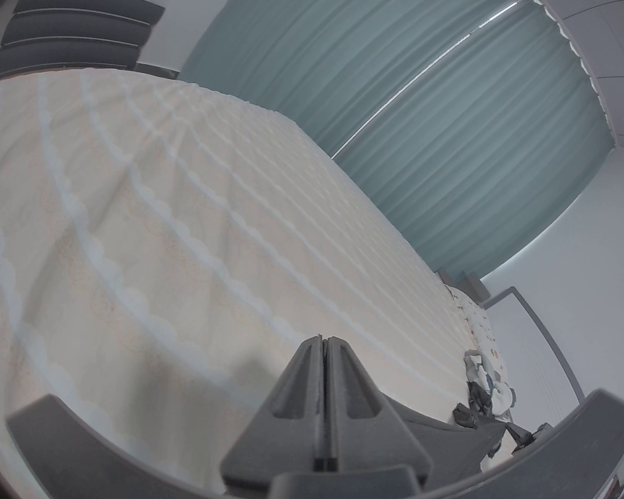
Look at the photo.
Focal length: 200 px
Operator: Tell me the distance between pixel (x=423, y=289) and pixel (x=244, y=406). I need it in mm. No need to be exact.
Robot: 775 mm
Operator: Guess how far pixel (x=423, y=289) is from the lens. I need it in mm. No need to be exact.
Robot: 720 mm
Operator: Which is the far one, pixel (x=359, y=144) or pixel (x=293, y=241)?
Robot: pixel (x=359, y=144)
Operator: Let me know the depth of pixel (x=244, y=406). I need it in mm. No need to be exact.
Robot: 125 mm
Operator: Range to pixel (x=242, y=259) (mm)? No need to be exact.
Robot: 216 mm
